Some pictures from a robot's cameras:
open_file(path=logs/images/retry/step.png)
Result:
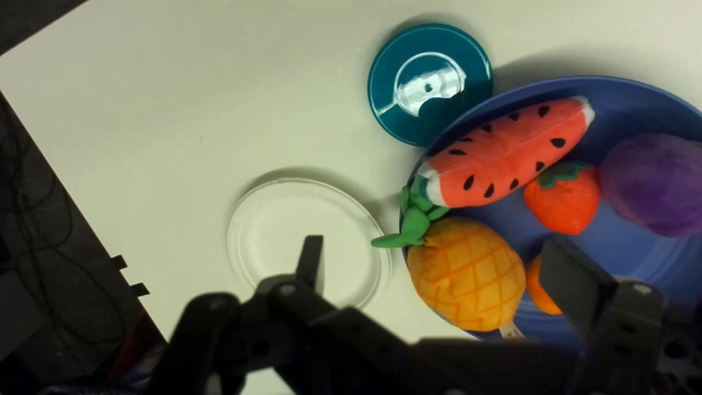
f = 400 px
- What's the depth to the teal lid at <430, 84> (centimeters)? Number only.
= 32.8
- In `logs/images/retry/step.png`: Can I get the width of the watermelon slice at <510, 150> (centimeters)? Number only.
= 5.3
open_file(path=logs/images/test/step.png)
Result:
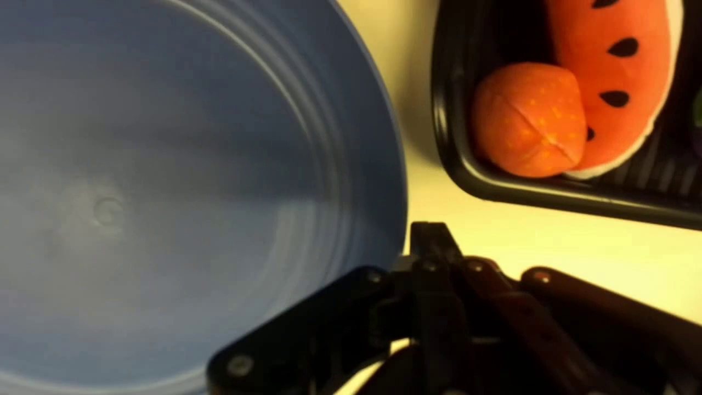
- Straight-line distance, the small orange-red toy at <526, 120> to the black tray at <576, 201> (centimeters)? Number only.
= 7.0
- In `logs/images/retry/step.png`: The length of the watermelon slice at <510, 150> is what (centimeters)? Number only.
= 13.1
